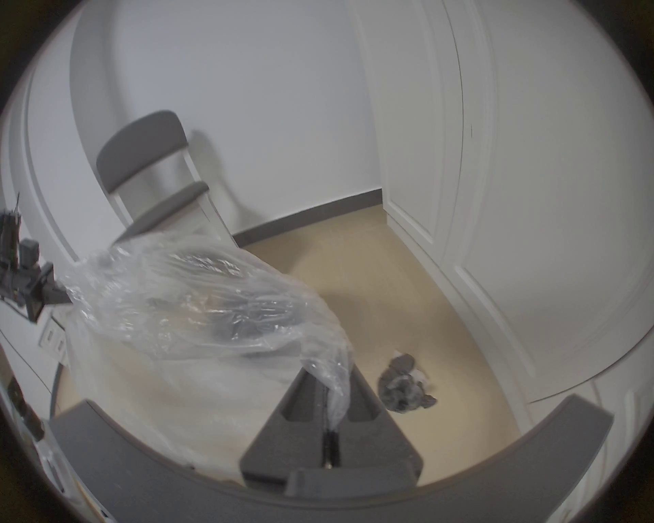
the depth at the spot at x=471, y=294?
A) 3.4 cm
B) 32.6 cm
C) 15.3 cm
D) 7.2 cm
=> B)
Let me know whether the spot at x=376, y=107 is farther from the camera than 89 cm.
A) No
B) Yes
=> A)
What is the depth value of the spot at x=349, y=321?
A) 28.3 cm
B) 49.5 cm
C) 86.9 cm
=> B)
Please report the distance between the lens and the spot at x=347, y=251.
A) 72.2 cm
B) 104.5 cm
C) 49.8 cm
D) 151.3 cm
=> A)
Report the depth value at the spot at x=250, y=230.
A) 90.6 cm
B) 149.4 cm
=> A)
